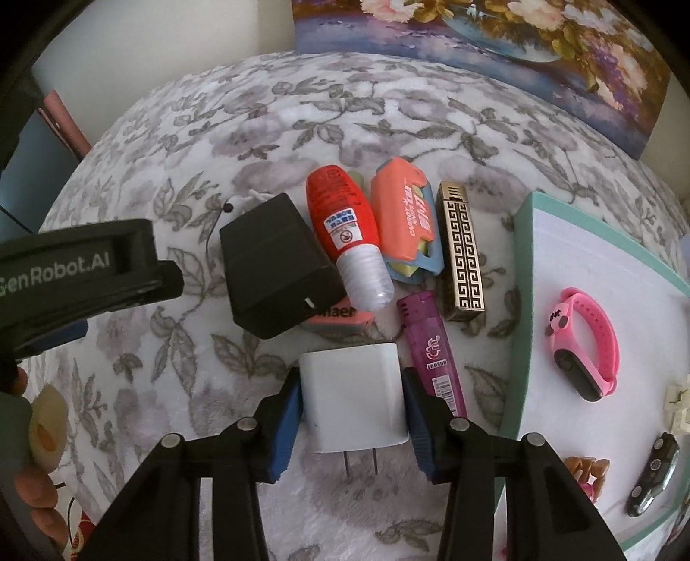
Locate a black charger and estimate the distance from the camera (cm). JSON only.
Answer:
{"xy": [276, 263], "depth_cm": 9.5}

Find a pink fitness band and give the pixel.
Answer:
(586, 340)

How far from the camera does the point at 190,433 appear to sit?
0.120 m

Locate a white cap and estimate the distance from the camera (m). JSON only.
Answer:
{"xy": [366, 278], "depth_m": 0.104}

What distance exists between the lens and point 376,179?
13.0 cm

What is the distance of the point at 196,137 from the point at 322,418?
0.302m

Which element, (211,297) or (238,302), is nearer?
(238,302)

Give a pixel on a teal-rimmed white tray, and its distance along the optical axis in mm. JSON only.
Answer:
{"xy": [517, 327], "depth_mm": 118}

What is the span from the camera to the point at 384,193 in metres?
0.124

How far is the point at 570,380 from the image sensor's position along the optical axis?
109mm

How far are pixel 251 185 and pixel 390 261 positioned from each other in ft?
0.423

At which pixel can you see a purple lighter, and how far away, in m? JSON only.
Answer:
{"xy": [431, 345], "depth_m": 0.118}

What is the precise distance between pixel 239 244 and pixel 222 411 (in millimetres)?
90

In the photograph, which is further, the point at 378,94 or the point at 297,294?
the point at 378,94

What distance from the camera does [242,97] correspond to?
0.237 meters

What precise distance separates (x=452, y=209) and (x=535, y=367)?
3.87 inches

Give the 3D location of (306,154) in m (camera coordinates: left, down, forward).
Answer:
(0.033, -0.116, 0.180)

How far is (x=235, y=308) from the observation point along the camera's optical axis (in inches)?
3.55

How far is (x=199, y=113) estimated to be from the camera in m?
0.239

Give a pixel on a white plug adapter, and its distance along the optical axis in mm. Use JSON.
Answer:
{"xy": [354, 396], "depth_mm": 101}

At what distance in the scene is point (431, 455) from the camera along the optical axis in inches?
2.59

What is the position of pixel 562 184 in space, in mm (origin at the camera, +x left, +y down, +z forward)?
(-186, -104, 157)

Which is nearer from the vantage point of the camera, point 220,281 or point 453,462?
point 453,462
